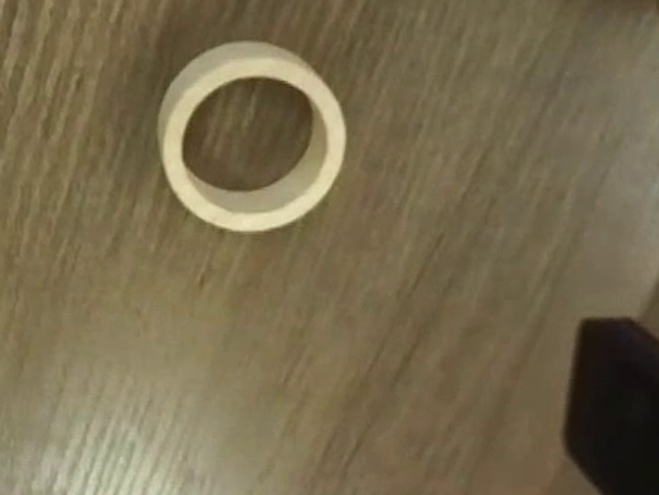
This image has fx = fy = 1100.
What's the range from the camera to the point at (5, 359)?
about 26.6 cm

Are the camera and the point at (262, 235) separated by more than 60 cm? Answer yes or no.
no

Of the point at (456, 24) and the point at (625, 470), which is a longer way from the camera?
the point at (456, 24)

How far does the point at (443, 287) lie from the point of view of this shot?
about 28.2 cm

what depth is the point at (6, 243) at
about 25.4 cm

Find the depth of the point at (588, 368).
about 16.4 cm

